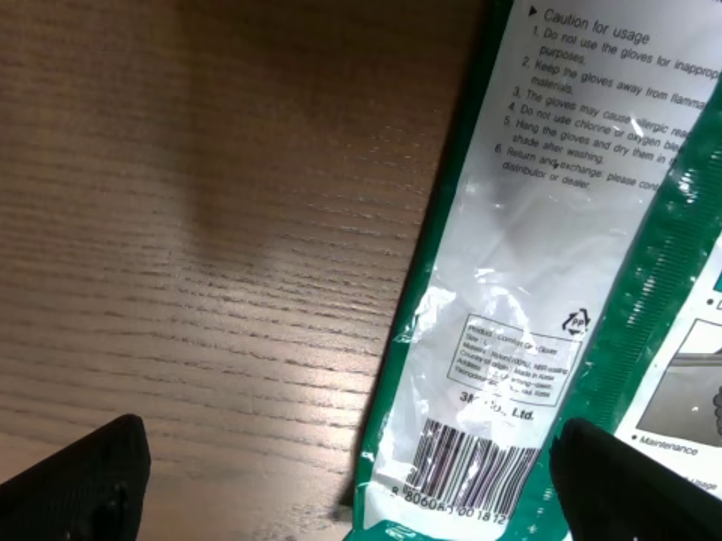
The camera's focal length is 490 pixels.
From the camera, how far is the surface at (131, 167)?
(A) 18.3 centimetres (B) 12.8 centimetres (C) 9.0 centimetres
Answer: (B)
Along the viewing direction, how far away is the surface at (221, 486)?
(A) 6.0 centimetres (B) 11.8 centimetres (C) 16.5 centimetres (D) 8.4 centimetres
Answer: (C)
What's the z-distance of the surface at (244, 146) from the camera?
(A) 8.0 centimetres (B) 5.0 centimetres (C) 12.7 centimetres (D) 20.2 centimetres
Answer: (C)
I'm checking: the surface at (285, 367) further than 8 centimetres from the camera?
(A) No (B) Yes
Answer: (B)
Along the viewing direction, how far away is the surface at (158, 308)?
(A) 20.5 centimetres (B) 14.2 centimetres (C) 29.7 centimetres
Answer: (B)
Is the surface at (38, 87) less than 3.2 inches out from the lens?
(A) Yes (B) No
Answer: (B)
